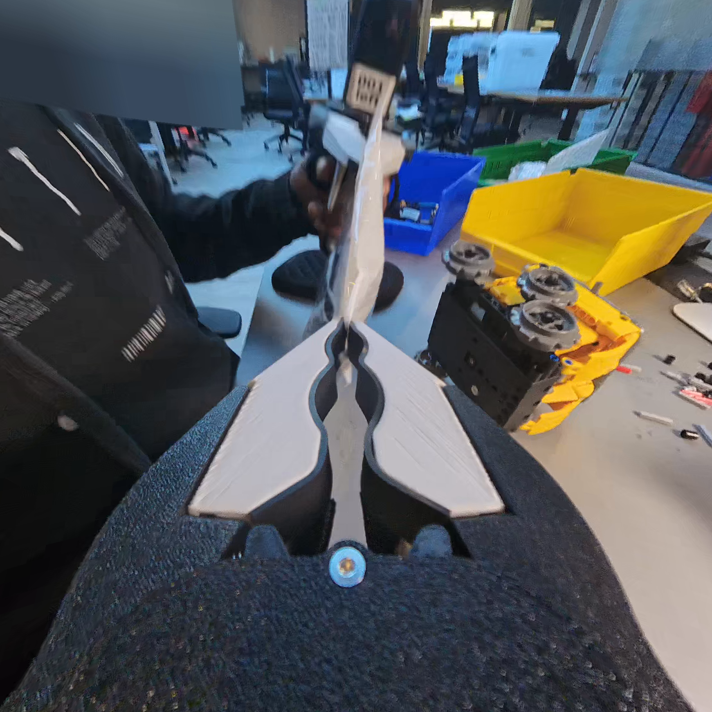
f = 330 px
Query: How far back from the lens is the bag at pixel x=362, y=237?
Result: I'd say 14.4 centimetres.
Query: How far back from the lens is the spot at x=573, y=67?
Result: I'd say 489.2 centimetres.
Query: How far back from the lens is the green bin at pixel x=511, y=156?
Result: I'd say 80.0 centimetres.
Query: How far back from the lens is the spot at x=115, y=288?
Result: I'd say 21.9 centimetres.
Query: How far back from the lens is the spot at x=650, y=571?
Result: I'd say 20.9 centimetres.
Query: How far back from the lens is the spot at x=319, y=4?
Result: I'd say 179.2 centimetres.
